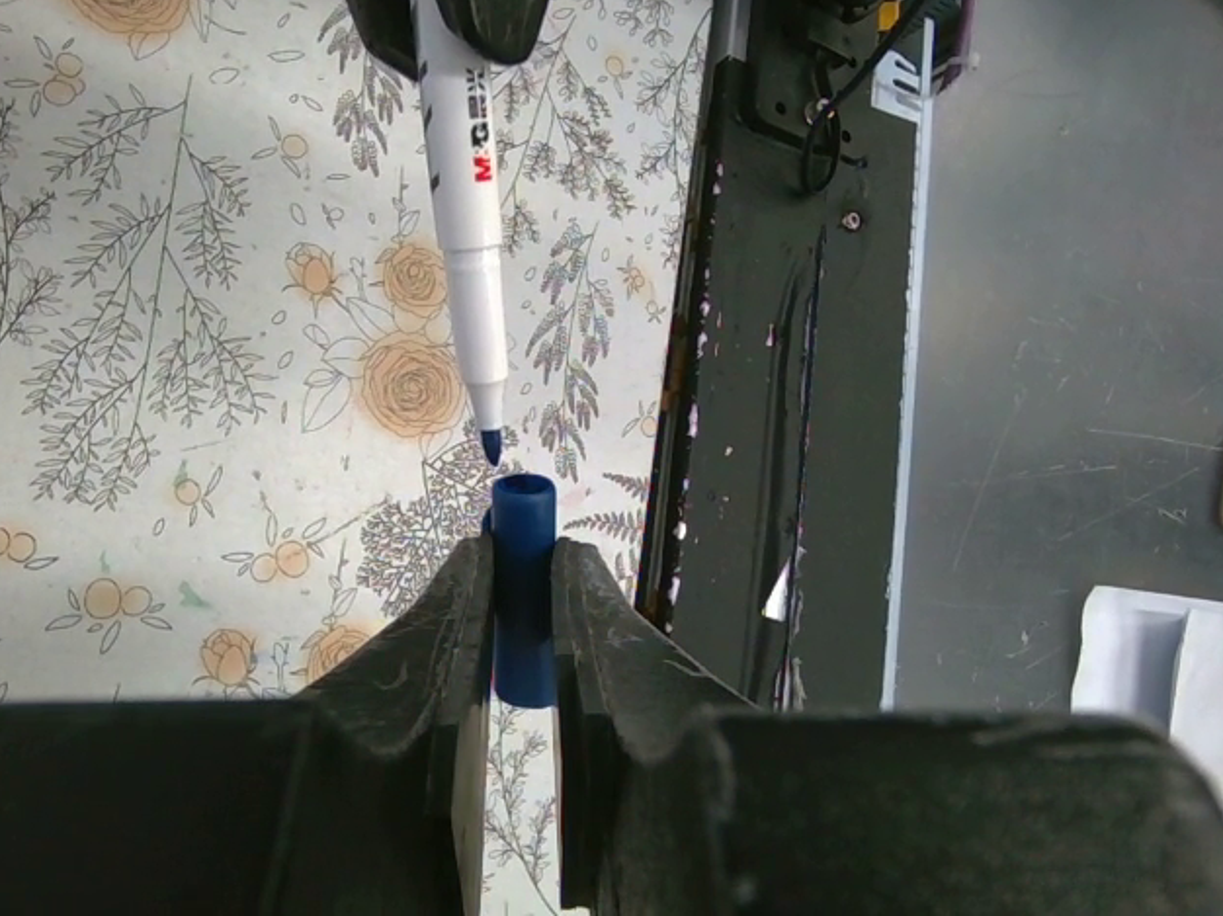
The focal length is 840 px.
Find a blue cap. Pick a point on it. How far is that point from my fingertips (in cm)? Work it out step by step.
Where the fingertips would meet: pixel (532, 562), depth ≈ 14.9 cm
Blue cap: pixel (526, 518), depth ≈ 13.8 cm
Forward = object depth − fingertip depth = 13.8 − 14.9 = -1.1 cm
Right of the fingertips ≈ -0.1 cm
Down from the fingertips ≈ -0.9 cm
Straight-line distance = √(forward² + right² + down²) = √((-1.1)² + (-0.1)² + (-0.9)²) = 1.4 cm
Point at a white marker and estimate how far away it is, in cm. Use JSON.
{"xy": [465, 194], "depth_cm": 11.9}
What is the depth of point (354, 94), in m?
0.321
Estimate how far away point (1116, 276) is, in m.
0.499
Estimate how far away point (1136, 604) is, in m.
0.478
